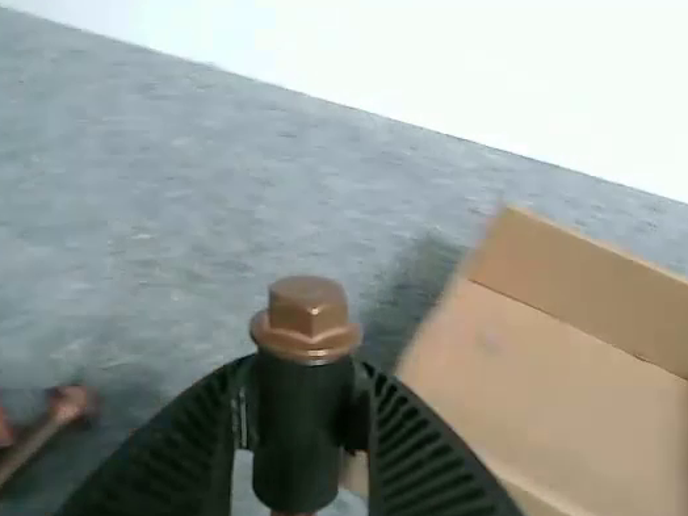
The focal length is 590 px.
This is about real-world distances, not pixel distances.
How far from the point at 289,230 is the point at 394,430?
0.230 meters

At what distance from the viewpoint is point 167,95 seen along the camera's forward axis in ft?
1.356

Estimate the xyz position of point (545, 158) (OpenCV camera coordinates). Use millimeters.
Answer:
(151, -75, 448)

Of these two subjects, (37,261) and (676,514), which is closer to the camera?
(676,514)

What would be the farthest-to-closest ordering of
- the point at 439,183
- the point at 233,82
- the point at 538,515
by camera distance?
the point at 233,82 → the point at 439,183 → the point at 538,515

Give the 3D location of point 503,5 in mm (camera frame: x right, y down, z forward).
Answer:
(105, -166, 394)

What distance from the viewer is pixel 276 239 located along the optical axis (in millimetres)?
317

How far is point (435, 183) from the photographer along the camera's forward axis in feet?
1.289

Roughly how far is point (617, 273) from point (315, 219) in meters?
0.158

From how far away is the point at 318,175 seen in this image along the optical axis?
0.374 metres

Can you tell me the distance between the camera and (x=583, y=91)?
416mm

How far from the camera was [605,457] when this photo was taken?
250 millimetres

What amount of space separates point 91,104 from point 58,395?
0.238 m

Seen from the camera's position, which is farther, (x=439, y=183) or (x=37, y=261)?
(x=439, y=183)

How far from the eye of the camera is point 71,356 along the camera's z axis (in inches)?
9.29

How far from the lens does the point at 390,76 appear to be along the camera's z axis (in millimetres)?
436

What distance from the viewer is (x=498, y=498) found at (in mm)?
87

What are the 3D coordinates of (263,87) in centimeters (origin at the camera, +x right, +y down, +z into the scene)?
(-6.1, -13.0, 45.0)

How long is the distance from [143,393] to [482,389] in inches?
5.65

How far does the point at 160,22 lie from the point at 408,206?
9.68 inches

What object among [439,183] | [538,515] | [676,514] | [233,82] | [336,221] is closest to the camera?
[538,515]

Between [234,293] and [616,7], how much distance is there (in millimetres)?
303

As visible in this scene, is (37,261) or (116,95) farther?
(116,95)
